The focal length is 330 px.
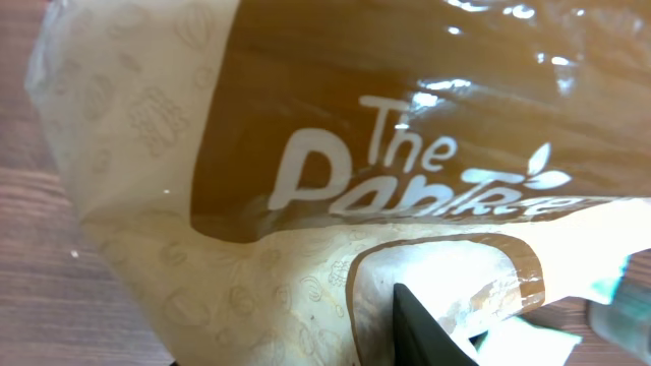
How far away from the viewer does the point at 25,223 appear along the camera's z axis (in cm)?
24.5

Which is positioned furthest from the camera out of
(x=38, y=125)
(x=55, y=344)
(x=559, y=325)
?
(x=559, y=325)

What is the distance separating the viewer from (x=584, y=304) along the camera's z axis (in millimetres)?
345

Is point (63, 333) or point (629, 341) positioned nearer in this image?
point (63, 333)

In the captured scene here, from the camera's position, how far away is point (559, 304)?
339 mm

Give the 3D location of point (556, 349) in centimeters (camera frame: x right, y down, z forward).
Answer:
(22.1, 15.9, 31.4)

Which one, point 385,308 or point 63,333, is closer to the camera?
point 385,308

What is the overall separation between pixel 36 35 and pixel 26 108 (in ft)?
0.171

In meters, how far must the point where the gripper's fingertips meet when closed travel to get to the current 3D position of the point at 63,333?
0.278

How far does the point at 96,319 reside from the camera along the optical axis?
0.262m

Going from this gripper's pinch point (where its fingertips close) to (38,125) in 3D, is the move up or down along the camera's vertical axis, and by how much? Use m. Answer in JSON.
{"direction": "up", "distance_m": 0.076}

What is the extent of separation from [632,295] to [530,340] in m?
0.107

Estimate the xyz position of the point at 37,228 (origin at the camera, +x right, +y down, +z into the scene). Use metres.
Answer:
(-0.218, 0.033, 0.246)

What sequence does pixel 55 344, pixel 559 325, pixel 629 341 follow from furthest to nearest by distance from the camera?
pixel 559 325
pixel 629 341
pixel 55 344

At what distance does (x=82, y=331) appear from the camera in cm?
26.2

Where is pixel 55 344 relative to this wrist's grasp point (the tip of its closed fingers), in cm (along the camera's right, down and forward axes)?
(-21.4, 9.3, 16.4)

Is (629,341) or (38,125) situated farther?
(629,341)

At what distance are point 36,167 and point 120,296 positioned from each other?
0.380ft

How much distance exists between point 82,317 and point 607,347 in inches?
20.24

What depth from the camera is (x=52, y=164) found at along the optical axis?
0.243m

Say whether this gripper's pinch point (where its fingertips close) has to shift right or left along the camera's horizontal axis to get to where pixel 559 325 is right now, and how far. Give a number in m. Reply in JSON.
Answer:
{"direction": "right", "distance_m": 0.245}

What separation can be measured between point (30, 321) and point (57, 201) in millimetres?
97

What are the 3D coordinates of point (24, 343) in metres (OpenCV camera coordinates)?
(-0.235, 0.124, 0.255)

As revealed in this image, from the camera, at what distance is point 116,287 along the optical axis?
0.262 meters

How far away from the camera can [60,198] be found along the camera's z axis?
247mm

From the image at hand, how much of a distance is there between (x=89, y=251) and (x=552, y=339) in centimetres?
41.4

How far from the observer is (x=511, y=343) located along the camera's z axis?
11.76 inches
